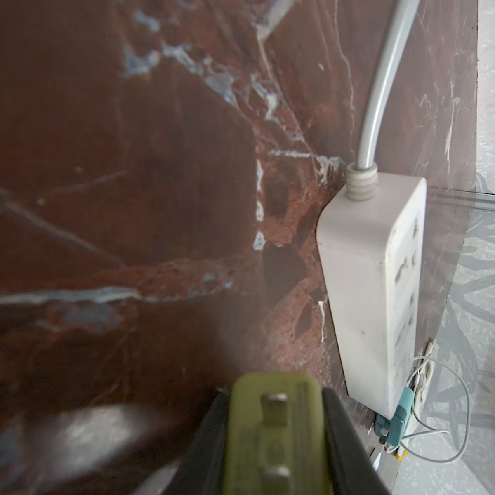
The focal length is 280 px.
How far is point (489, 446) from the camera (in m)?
0.60
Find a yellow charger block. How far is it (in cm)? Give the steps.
Location: (275, 449)
Endpoints: (227, 433), (324, 433)
Span in the image = 324 - 227 = 97 px
True span ≈ 2.6 cm
Depth = focal length * true span / span in the image = 280 * 2.6 / 97 = 7.5 cm
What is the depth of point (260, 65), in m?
0.08
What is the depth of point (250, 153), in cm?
8.2
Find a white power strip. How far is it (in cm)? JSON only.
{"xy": [368, 232], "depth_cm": 10.7}
